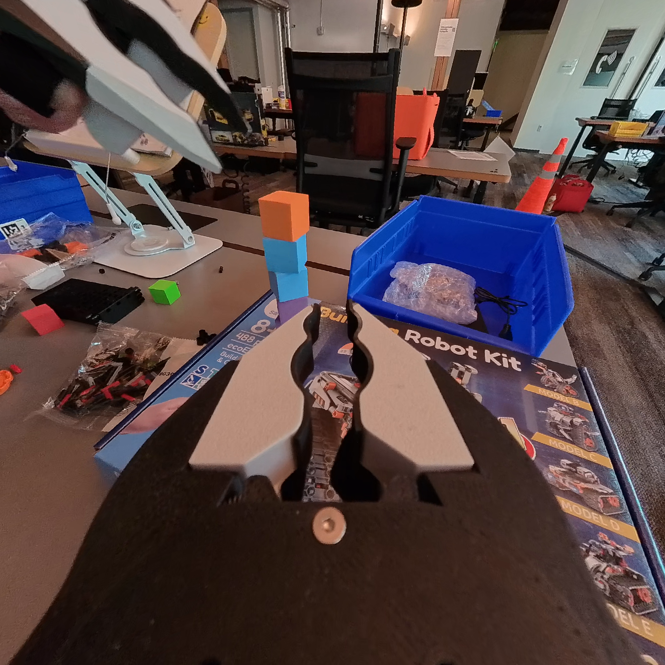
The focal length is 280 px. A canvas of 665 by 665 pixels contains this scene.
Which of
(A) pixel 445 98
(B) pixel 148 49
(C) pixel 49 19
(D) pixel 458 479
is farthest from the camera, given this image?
(A) pixel 445 98

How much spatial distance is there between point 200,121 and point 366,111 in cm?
131.0

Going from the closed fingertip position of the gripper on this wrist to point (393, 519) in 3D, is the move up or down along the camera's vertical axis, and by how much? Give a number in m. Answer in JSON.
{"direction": "down", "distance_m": 0.049}

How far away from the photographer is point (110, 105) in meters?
0.141

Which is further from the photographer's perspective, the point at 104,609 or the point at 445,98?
the point at 445,98

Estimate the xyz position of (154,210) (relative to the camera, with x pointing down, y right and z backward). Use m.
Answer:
(-0.302, -0.443, -0.693)

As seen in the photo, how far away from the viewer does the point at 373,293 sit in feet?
1.315

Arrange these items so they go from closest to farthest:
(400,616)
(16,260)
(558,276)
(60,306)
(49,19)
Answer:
(400,616)
(49,19)
(558,276)
(60,306)
(16,260)

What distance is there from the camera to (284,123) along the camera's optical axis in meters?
4.592

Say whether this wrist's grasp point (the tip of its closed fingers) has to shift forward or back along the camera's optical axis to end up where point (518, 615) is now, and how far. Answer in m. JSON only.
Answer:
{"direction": "back", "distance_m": 0.112}

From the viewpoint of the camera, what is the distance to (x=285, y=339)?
10.3 cm

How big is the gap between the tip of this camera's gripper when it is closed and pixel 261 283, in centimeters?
32.7

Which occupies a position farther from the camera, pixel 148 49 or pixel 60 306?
pixel 60 306

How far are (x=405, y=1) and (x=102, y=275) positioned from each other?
555.5cm

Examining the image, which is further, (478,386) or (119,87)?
(478,386)

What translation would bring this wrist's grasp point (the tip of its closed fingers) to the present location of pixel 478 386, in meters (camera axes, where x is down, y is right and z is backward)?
(0.059, 0.118, -0.075)

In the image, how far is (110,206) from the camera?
50.5 centimetres

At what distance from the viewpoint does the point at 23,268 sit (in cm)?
39.5

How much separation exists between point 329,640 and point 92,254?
607mm

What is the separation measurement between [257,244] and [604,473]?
0.568 m

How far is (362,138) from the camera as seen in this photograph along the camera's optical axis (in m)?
1.237

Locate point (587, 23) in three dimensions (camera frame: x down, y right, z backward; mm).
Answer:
(-5506, 4545, -4964)

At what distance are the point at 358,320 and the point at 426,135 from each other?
176.5cm

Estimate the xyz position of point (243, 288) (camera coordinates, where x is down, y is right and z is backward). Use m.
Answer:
(-0.069, -0.139, -0.437)

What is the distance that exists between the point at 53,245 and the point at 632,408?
74.68 inches

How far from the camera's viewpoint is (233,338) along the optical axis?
266 millimetres

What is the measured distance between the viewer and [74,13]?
127 mm
